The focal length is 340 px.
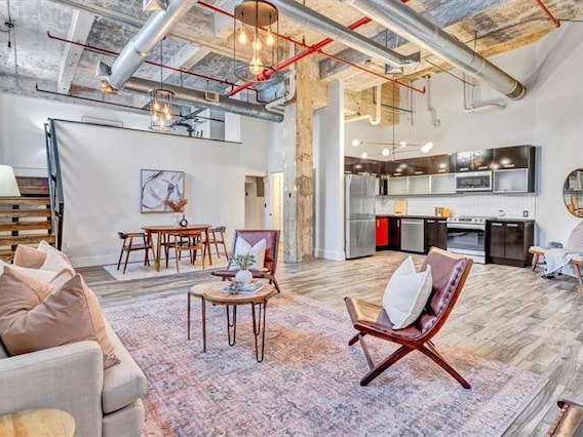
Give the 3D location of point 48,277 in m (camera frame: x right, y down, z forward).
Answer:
(-1.43, 0.35, 2.06)

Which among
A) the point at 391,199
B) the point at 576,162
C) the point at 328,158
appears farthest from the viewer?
the point at 391,199

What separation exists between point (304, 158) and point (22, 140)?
6620mm

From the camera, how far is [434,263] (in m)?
2.66

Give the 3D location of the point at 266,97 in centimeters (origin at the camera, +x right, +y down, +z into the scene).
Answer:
(-58, -282, 797)

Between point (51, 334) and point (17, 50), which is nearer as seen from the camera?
point (51, 334)

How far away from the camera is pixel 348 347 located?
288cm

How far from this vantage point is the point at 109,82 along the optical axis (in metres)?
6.09

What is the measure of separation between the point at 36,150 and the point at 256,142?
17.0 feet

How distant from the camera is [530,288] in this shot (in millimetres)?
4770

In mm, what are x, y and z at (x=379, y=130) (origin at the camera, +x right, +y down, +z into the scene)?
(2417, -2409, 9249)

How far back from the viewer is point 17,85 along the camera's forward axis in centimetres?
817

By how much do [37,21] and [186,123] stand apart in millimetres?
5453

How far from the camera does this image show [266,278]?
4.51 meters

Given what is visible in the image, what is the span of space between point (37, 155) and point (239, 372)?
832 cm

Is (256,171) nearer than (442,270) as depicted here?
No

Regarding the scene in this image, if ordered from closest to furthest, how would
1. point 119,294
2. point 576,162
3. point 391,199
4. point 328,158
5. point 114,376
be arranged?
1. point 114,376
2. point 119,294
3. point 576,162
4. point 328,158
5. point 391,199

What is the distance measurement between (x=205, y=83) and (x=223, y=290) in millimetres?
6882

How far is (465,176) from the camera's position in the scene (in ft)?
23.6

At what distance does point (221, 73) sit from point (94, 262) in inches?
190

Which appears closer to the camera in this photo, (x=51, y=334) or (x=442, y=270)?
(x=51, y=334)

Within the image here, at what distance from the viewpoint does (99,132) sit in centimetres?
696

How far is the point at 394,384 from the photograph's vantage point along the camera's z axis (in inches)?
91.1
